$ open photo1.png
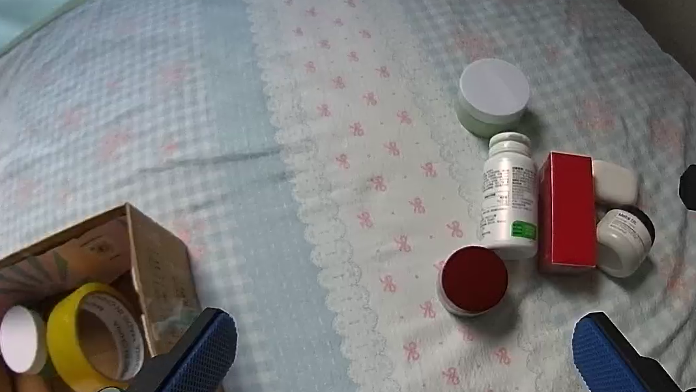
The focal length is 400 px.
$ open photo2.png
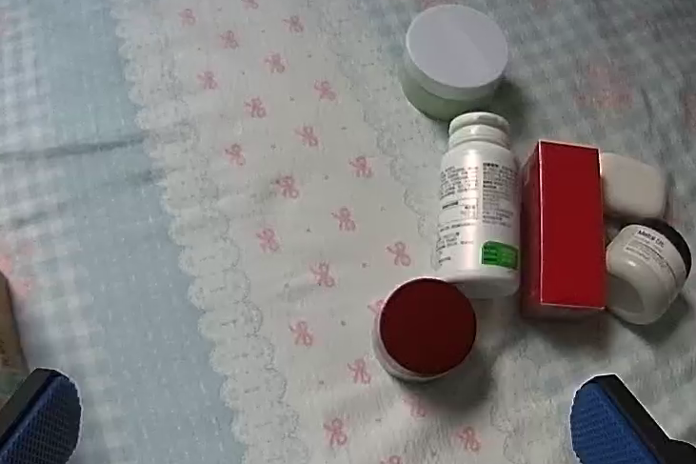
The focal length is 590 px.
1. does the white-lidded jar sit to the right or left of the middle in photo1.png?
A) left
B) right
B) right
